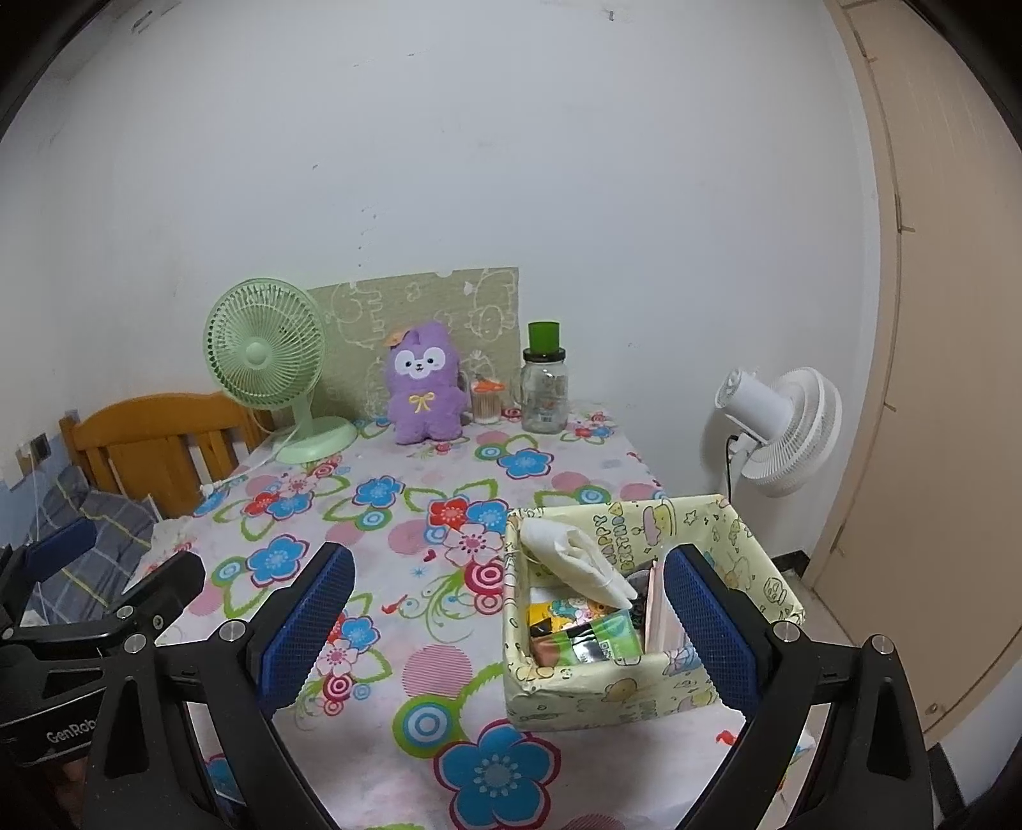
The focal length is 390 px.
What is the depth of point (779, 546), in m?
1.104
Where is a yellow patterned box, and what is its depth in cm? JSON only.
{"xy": [658, 684], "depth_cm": 18.6}
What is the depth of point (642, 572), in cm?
30.0
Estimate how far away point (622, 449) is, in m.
0.625
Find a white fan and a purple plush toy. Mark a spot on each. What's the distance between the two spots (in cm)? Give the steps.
White fan: pixel (789, 422), depth ≈ 64.5 cm
Purple plush toy: pixel (427, 401), depth ≈ 66.1 cm
Difference across the image ≈ 70.5 cm
Depth difference = 66.1 − 64.5 = 1.6 cm
Total distance = √(difference across the image² + depth difference²) = √(70.5² + 1.6²) = 70.5 cm
